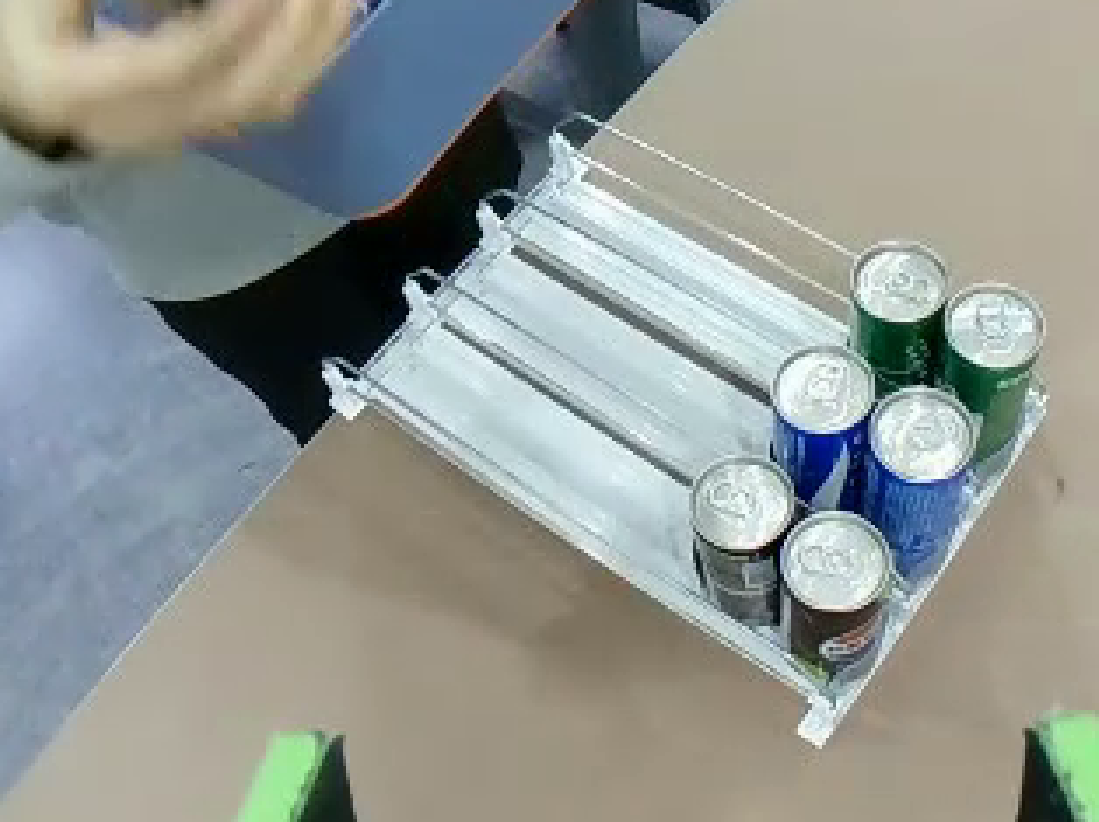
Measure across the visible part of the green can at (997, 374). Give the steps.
Real size: about 4.5 cm
Edges: (946, 374), (1034, 374)
Size in pixels = 1034 - 946 = 88 px
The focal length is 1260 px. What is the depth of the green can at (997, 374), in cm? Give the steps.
Distance = focal length * real size / size in pixels = 1260 * 4.5 / 88 = 64.4 cm
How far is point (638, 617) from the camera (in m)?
0.709
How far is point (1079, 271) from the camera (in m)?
0.807
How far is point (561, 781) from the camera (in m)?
0.661
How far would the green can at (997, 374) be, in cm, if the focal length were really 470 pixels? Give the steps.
Distance = focal length * real size / size in pixels = 470 * 4.5 / 88 = 24.0 cm
